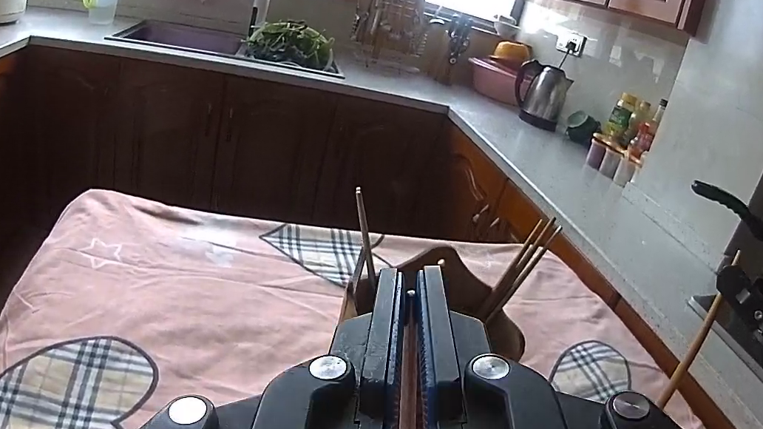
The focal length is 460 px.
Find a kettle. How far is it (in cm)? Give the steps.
Location: (543, 100)
Endpoints: (515, 85), (563, 103)
Span in the image = √((563 − 515)² + (103 − 85)²) = 51 px
Real span ≈ 18.9 cm
Depth = focal length × real span ÷ span in the image = 460 × 18.9 ÷ 51 = 170.5 cm
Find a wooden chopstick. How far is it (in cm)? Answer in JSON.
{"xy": [704, 330], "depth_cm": 19.1}
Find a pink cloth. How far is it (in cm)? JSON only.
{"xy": [194, 287], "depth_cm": 47.4}
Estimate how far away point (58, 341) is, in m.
0.321
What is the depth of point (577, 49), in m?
1.719
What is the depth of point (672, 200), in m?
0.948
